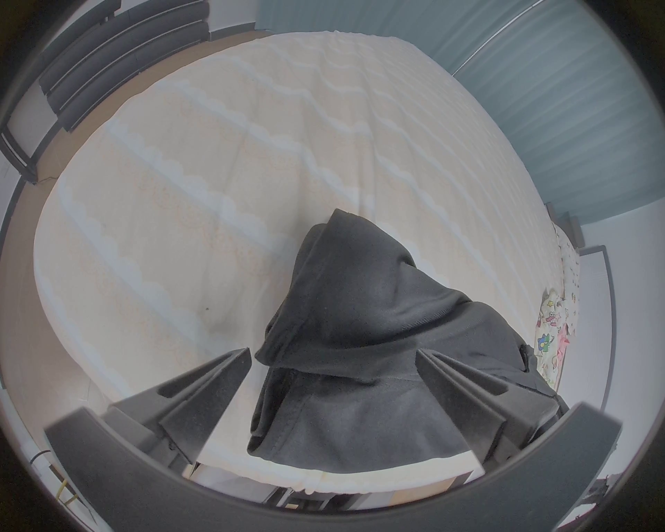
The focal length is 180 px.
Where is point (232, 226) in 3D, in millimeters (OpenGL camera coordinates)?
(-66, 26, -110)

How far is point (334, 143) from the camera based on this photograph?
15.2 cm

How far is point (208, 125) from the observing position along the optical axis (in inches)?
4.43

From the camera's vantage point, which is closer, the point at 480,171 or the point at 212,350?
the point at 212,350

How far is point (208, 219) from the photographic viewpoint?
0.341ft

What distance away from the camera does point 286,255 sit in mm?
119

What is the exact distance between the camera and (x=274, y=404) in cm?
9.6

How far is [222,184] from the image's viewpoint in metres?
0.111

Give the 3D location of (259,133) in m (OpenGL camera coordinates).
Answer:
(-0.063, 0.117, -0.129)

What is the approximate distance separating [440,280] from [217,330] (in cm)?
19.8

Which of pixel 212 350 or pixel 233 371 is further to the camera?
pixel 212 350

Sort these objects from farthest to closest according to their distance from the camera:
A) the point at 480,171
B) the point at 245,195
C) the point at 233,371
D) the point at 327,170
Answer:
the point at 480,171
the point at 327,170
the point at 245,195
the point at 233,371

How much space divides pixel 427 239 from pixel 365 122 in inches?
5.87

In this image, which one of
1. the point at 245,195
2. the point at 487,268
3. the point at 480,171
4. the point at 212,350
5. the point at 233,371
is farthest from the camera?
the point at 480,171

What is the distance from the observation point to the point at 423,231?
17.0 centimetres

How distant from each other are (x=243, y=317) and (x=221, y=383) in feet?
0.151

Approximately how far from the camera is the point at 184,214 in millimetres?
98

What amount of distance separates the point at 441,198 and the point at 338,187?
0.140m

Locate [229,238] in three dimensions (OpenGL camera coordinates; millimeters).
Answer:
(-67, 18, -107)

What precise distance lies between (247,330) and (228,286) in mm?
30

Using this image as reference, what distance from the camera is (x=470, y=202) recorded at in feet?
0.722

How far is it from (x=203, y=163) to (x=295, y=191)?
0.251 feet

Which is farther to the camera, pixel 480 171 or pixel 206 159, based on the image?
pixel 480 171
